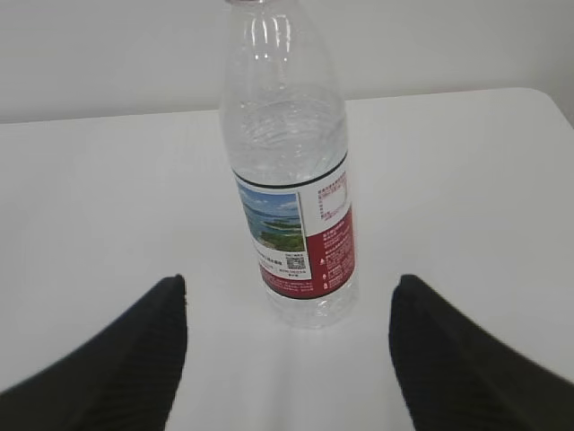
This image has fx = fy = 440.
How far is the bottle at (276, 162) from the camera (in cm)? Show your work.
Physical size ≈ 5.8 cm
Edge pixels: (230, 166), (346, 157)
Size in the image = √((346 − 230)² + (166 − 157)²) = 116 px
Depth = focal length × physical size ÷ size in the image = 440 × 5.8 ÷ 116 = 22.0 cm
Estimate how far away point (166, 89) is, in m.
0.546
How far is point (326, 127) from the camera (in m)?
0.205
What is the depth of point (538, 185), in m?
0.369
